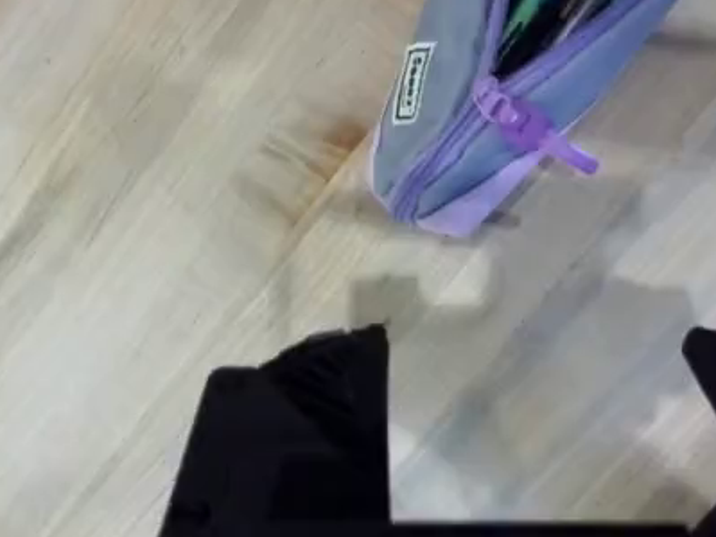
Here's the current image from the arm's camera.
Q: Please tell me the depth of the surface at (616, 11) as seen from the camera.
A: ~271 millimetres.
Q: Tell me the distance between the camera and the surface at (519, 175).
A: ~339 millimetres.
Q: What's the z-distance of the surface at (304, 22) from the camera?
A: ~384 millimetres.
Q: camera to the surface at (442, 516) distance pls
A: ~382 millimetres.
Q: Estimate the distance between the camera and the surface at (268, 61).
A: ~387 millimetres.
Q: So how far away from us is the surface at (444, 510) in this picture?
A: ~382 millimetres.
